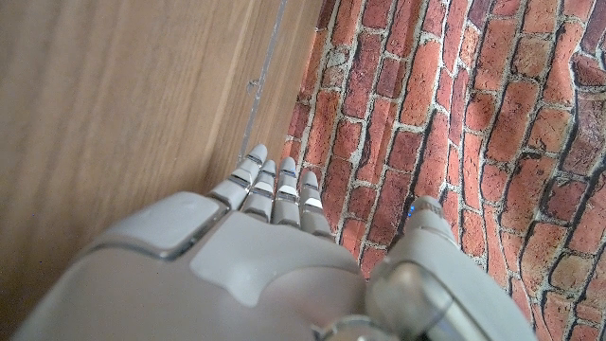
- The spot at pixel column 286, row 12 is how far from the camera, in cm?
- 30.0cm
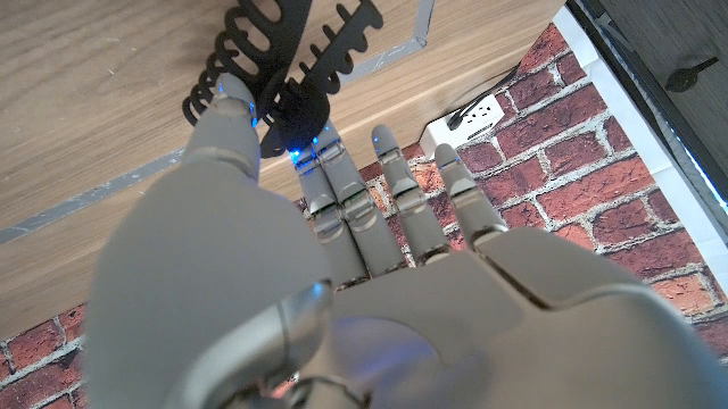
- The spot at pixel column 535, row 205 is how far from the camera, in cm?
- 49.8cm
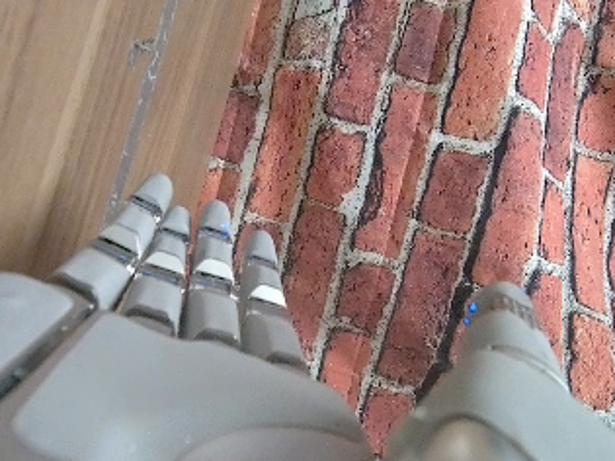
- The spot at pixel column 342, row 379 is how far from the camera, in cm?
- 56.7cm
